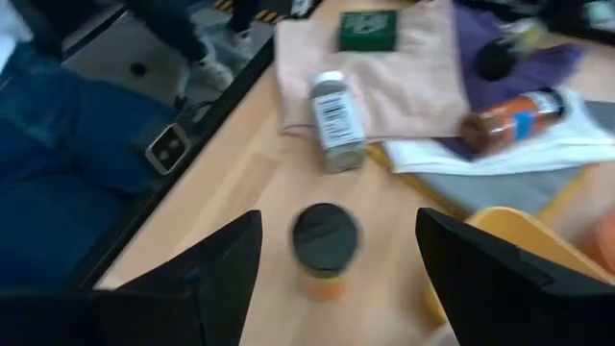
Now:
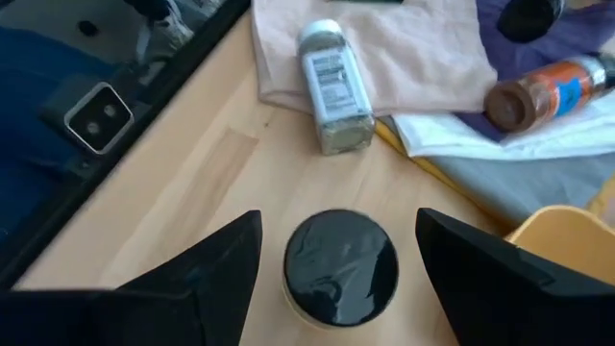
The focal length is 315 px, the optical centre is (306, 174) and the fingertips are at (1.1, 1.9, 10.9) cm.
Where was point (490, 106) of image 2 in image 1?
[463, 132]
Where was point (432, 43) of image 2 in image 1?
[418, 83]
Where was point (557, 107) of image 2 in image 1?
[515, 132]
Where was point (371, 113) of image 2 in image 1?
[364, 140]
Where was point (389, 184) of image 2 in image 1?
[380, 195]
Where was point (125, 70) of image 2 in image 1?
[183, 113]
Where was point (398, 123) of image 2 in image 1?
[387, 147]
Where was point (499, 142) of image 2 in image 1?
[470, 161]
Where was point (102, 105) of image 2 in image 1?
[169, 139]
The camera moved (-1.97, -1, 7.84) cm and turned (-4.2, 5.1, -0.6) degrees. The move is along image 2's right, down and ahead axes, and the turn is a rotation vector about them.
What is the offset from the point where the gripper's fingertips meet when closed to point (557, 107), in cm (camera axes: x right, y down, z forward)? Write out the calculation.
Same point in image 1: (515, 132)
Lens distortion: small
Without the rotation = (515, 132) rotated by (4.2, -5.1, 0.6) degrees = (479, 113)
Disparity in x = 479 − 557 = -78 px
Pixels from centre = 479 − 306 = 173 px
Depth = (focal length × move right − pixels from centre × move ahead) ÷ disparity = (315 × (-1.97) − 173 × 7.84) ÷ (-78) = (-620.55 − 1356.32) ÷ (-78) = -1976.87 ÷ (-78) = 25.3 cm
Right of the camera ≈ 20.4 cm
Down from the camera ≈ -5.5 cm
Offset = (right, down, depth) − fingertips = (20.4, -5.5, 25.3) − (1.1, 1.9, 10.9) = (19.3, -7.4, 14.4) cm
Between the fingers? no
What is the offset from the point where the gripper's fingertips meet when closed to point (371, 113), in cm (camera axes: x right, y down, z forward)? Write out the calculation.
Same point in image 1: (364, 140)
Lens distortion: small
Without the rotation = (364, 140) rotated by (4.2, -5.1, 0.6) degrees = (336, 117)
Disparity in x = 336 − 371 = -35 px
Pixels from centre = 336 − 306 = 30 px
Depth = (focal length × move right − pixels from centre × move ahead) ÷ disparity = (315 × (-1.97) − 30 × 7.84) ÷ (-35) = (-620.55 − 235.2) ÷ (-35) = -855.75 ÷ (-35) = 24.4 cm
Right of the camera = (x − centre x) × depth ÷ focal length = (371 − 306) × 24.4 ÷ 315 = 5.0 cm
Down from the camera = (y − centre y) × depth ÷ focal length = (113 − 174) × 24.4 ÷ 315 = -4.7 cm
Offset = (right, down, depth) − fingertips = (5.0, -4.7, 24.4) − (1.1, 1.9, 10.9) = (3.9, -6.6, 13.5) cm
Between the fingers? no
